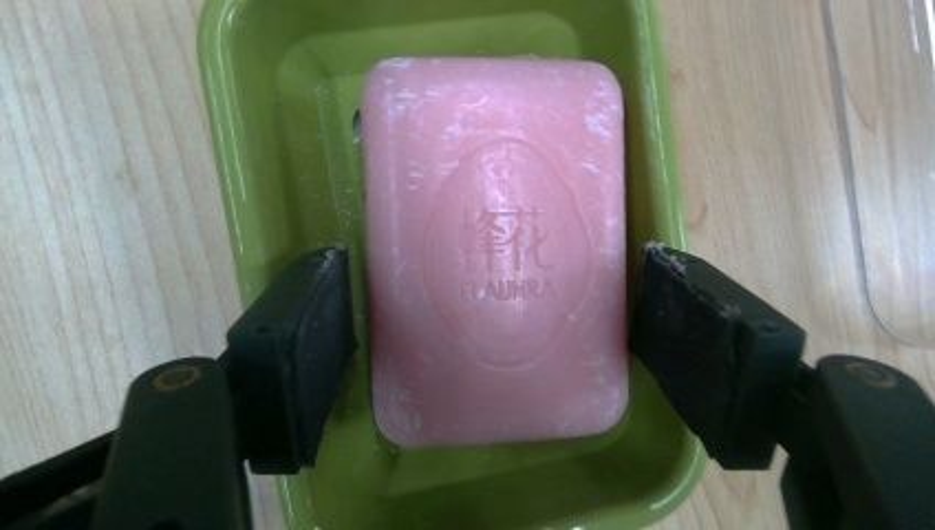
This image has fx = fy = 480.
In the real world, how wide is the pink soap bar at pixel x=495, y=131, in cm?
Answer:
About 4.0 cm across.
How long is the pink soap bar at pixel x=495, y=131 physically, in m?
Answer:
It's about 0.058 m long.
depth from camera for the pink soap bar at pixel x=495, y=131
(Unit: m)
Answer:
It's about 0.072 m away.
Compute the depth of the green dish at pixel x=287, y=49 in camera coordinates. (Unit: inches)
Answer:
That's 3.8 in.
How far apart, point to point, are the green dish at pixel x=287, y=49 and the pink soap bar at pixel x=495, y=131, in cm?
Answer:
Straight line: 5.2 cm.
